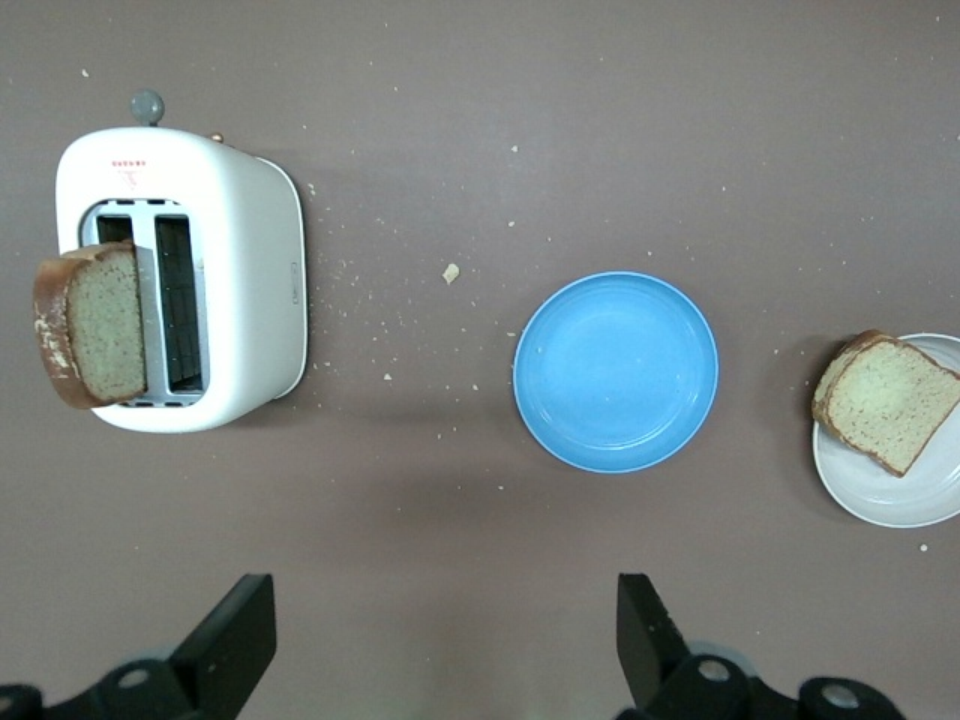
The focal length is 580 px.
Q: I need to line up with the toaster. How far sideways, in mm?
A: left: 182 mm
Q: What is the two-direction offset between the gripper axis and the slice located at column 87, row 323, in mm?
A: left: 241 mm, up: 72 mm
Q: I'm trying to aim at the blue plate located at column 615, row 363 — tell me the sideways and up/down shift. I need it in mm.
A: right: 140 mm, up: 28 mm
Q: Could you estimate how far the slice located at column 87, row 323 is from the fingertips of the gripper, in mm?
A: about 325 mm
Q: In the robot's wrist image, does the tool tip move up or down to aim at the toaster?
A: up
